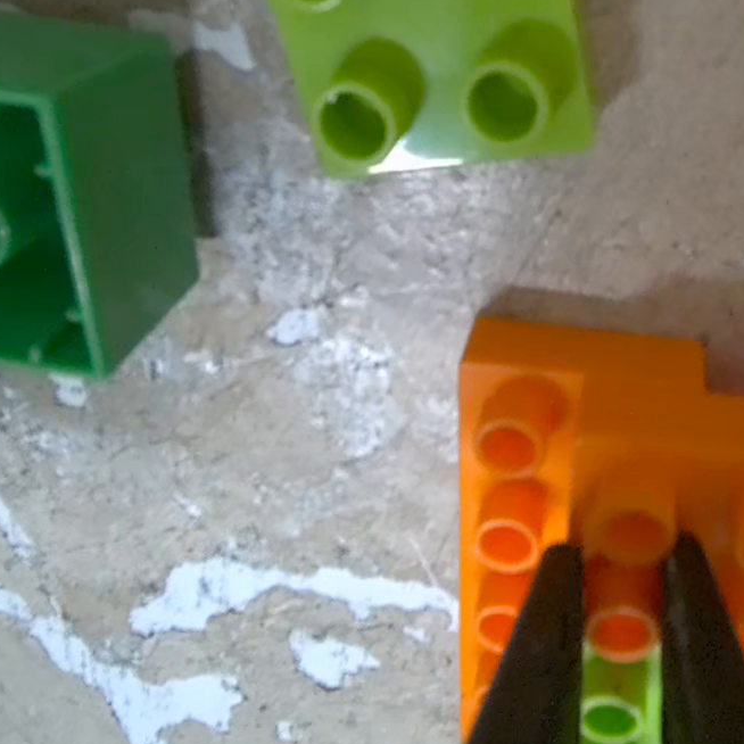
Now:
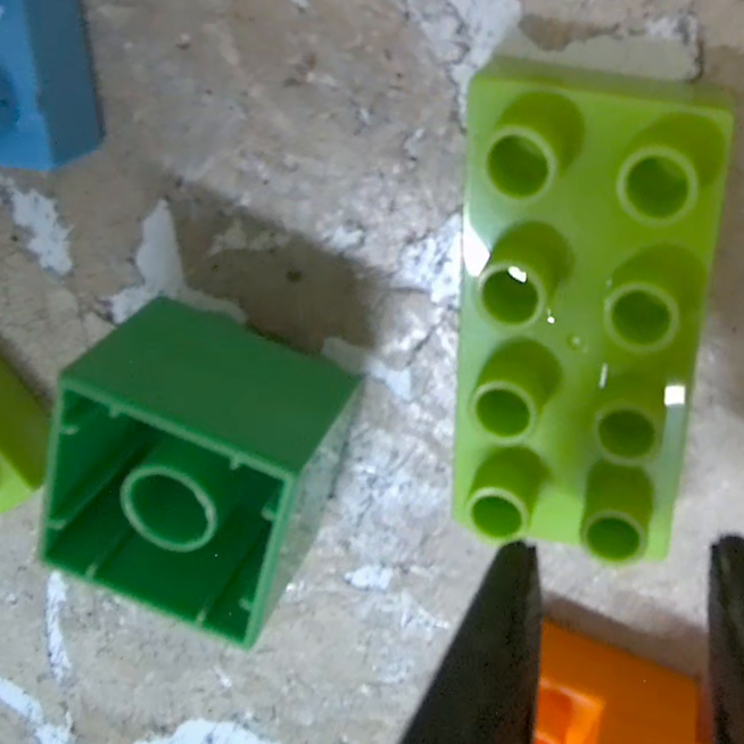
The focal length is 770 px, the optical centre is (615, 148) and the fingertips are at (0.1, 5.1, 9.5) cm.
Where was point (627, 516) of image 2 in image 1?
[512, 67]
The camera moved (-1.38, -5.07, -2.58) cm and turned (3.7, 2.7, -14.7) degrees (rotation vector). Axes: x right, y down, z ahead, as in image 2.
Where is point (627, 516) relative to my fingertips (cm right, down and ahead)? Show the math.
Same point in image 1: (512, 67)
Lens distortion: small
With the camera's turn undone = (512, 67) rotated by (-3.7, -2.7, 14.7) degrees = (494, 88)
Parallax in y = 88 - 516 = -428 px
Pixels from centre = 88 - 148 = -60 px
Depth = (focal length * move down - pixels from centre * move ahead) / parallax = (770 * (-5.07) - (-60) * (-2.58)) / (-428) = (-3903.9 - 154.8) / (-428) = -4058.7 / (-428) = 9.5 cm
Right of the camera ~ 0.1 cm
Down from the camera ~ 4.2 cm
Offset = (right, down, depth) - fingertips = (0.1, 4.2, 9.5) - (0.1, 5.1, 9.5) = (0.0, -0.9, 0.0) cm
Is that point where the fingertips would close? yes
